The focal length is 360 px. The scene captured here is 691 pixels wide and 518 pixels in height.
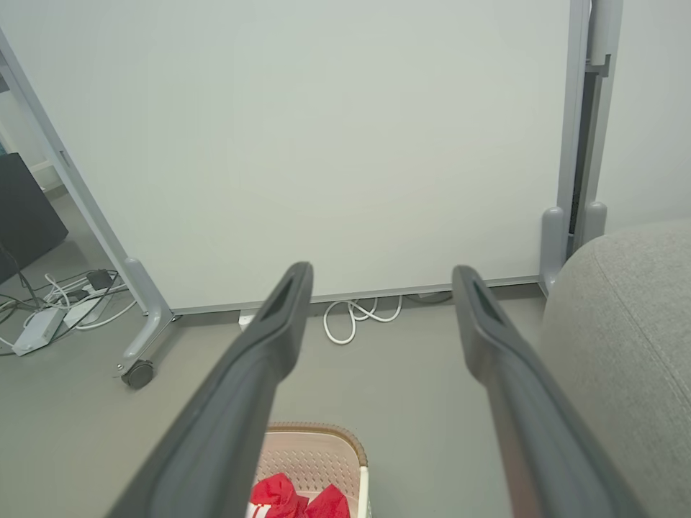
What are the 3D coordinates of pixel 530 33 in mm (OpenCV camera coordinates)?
(281, -347, 501)

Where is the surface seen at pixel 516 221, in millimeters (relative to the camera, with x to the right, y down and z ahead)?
(341, -76, 672)

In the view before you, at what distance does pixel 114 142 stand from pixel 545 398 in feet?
2.834

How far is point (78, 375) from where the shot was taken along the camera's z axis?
3.129 ft

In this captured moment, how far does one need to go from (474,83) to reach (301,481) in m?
0.676

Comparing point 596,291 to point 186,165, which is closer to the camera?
point 596,291

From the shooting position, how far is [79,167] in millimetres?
773

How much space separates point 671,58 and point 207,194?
2.807ft

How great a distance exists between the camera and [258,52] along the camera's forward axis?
0.591 metres

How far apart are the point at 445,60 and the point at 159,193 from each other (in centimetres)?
62.0

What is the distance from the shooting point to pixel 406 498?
0.514 m

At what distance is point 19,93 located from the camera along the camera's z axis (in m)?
0.700

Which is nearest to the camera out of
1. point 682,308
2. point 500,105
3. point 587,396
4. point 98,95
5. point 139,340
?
point 682,308

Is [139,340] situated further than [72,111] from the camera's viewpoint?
Yes

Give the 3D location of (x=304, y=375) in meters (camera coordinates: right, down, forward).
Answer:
(-0.087, 0.247, 0.764)

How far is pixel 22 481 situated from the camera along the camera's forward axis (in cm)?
71.1

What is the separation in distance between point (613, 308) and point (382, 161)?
45.7 cm

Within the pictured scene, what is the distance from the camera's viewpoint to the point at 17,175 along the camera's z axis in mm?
1719

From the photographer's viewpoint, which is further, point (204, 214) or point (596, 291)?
point (204, 214)

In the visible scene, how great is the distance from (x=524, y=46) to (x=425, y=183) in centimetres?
27.0

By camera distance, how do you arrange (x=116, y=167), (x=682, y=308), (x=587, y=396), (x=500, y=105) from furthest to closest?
1. (x=116, y=167)
2. (x=500, y=105)
3. (x=587, y=396)
4. (x=682, y=308)

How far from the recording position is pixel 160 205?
2.595 ft

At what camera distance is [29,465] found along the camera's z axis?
0.742 meters
